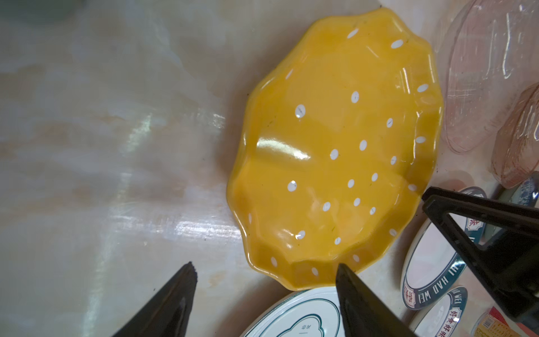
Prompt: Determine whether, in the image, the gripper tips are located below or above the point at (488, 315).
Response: Above.

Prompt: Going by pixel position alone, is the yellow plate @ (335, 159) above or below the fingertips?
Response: Above.

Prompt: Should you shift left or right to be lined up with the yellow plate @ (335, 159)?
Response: Right.

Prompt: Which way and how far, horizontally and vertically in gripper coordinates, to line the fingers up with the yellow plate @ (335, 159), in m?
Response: Right by 0.058 m, then up by 0.024 m.

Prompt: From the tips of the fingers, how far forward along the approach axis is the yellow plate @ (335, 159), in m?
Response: 0.075 m.

